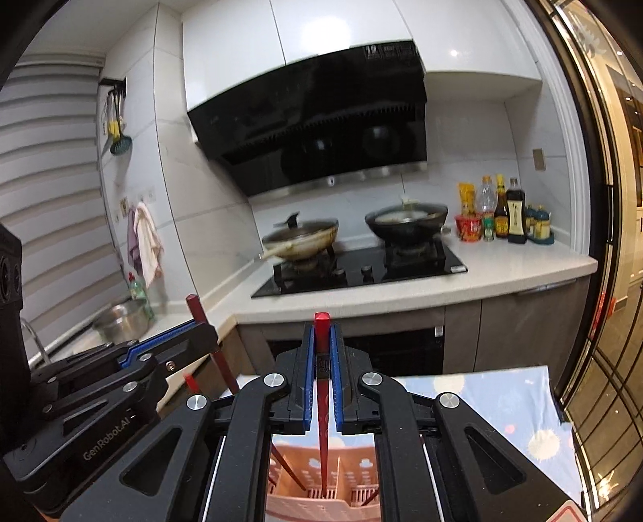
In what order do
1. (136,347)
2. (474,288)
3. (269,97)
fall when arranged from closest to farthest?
(136,347)
(474,288)
(269,97)

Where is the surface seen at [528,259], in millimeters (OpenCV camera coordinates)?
(699, -34, 637)

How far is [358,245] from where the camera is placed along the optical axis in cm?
120.1

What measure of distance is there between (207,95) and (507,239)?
1.374 meters

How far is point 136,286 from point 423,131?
1.357 meters

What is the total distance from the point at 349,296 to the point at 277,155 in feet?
2.279

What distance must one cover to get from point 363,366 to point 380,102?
0.873m

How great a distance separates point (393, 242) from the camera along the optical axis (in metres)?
0.889

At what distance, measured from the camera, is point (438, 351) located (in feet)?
2.309

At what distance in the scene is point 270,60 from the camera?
2.106 feet

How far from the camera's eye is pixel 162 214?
0.742 m

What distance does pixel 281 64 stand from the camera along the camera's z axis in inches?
25.39

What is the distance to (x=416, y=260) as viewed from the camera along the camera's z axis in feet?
2.758

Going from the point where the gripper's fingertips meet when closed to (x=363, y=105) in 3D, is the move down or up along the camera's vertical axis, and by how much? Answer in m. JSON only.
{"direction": "up", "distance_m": 0.599}

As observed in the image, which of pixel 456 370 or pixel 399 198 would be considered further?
pixel 399 198

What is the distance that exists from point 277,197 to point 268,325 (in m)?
0.702

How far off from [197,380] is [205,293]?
0.371 meters

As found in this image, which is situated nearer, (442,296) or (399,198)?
(442,296)

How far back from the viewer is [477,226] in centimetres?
90.7

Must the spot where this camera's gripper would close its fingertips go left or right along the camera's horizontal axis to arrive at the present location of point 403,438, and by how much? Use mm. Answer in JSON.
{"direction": "right", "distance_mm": 21}

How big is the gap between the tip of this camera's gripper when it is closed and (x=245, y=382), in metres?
0.501

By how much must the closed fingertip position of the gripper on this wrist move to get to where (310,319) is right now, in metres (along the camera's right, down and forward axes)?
(-0.040, 0.110, 0.605)

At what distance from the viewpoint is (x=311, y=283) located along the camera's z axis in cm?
89.2

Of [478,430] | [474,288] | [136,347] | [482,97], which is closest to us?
[478,430]

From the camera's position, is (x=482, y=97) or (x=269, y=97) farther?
(x=482, y=97)

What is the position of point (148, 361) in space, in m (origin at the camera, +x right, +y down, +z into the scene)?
(-0.082, 0.043, 0.090)

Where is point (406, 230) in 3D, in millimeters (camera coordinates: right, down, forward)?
(279, -132, 800)
